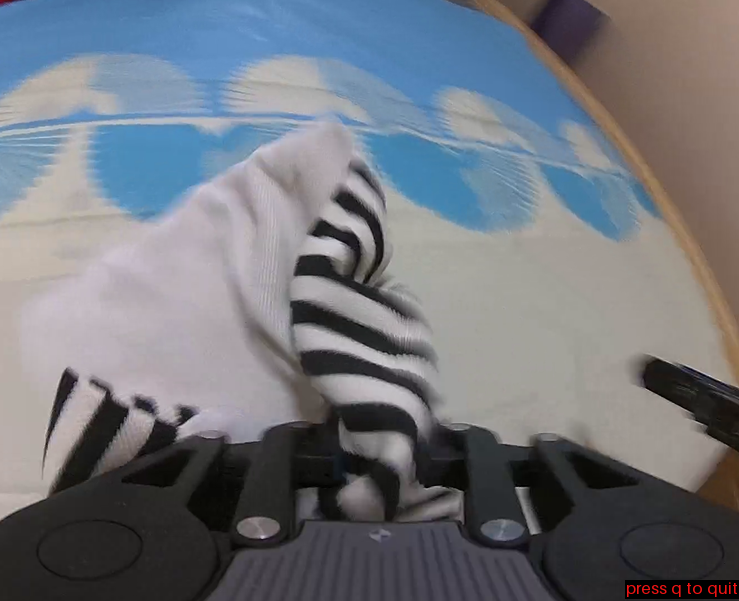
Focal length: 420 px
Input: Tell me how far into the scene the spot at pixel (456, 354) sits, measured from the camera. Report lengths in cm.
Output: 35.6 cm.
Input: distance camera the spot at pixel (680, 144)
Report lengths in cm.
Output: 87.7 cm.
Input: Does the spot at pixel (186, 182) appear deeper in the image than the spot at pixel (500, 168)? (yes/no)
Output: No.
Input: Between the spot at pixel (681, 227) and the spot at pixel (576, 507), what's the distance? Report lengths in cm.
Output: 91.6 cm.
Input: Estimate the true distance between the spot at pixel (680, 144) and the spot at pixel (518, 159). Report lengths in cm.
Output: 76.6 cm.
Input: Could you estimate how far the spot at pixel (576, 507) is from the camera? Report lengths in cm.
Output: 6.0 cm.
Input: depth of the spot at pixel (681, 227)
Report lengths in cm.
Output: 69.6 cm.
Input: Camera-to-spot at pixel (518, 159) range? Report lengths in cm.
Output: 57.4 cm.
